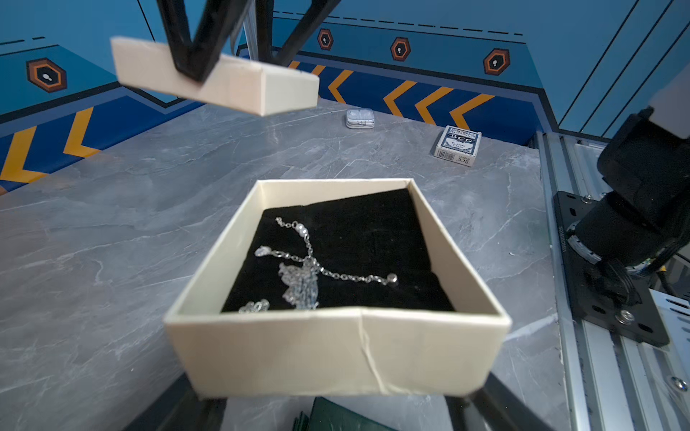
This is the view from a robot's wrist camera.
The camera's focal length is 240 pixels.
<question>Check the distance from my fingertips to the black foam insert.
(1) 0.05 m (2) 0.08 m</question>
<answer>1</answer>
